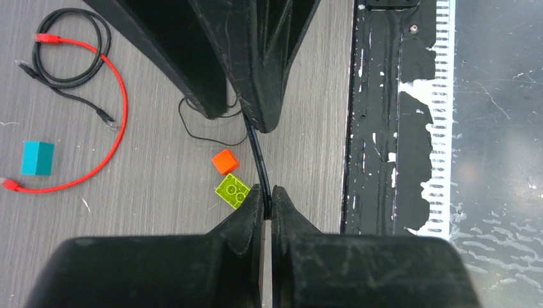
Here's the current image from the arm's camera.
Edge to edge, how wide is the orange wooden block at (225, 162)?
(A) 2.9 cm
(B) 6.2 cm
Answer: (A)
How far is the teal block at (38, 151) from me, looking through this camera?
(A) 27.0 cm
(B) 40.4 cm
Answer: (B)
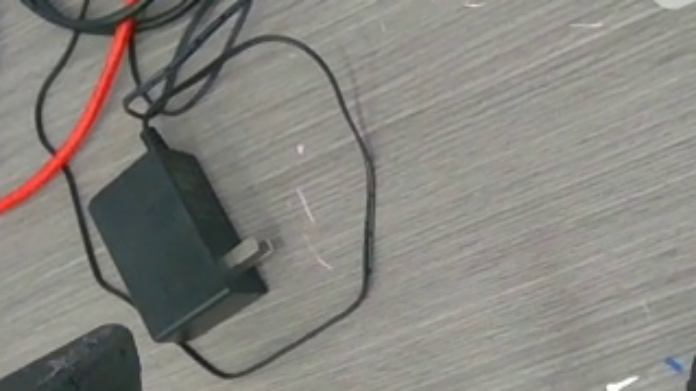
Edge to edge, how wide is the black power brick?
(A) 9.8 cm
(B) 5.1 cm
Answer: (B)
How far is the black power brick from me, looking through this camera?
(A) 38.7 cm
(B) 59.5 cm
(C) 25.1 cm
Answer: (A)
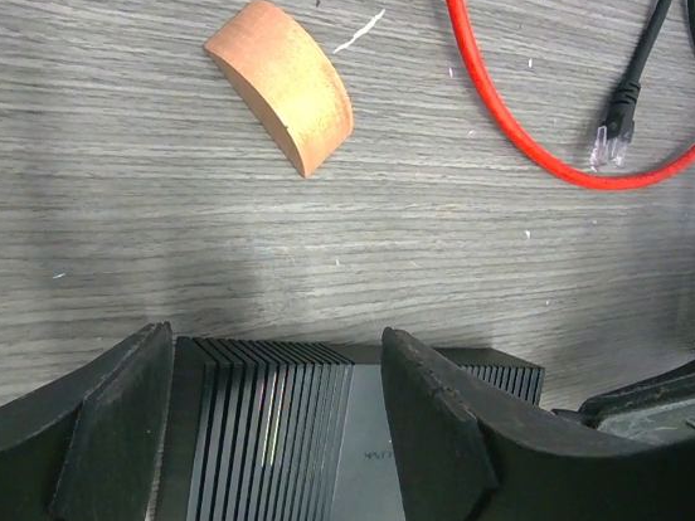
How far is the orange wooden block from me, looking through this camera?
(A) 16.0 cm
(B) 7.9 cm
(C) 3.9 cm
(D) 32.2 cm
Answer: (A)
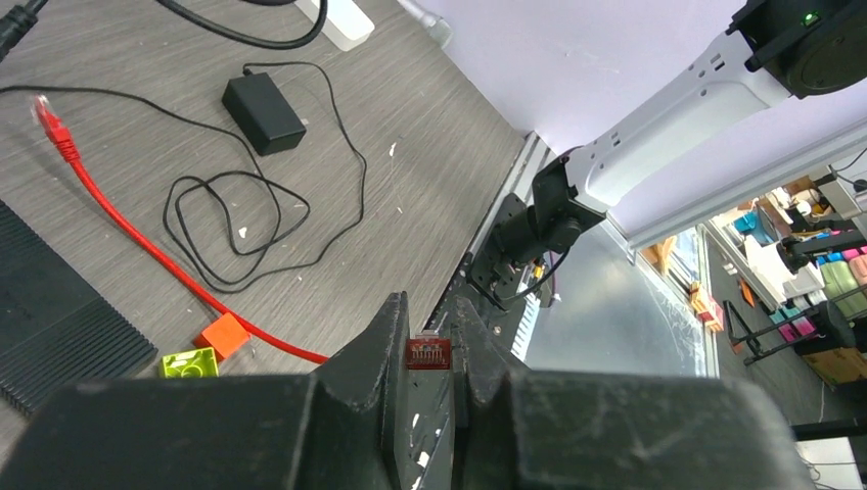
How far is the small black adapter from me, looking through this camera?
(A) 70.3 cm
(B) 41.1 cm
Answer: (B)
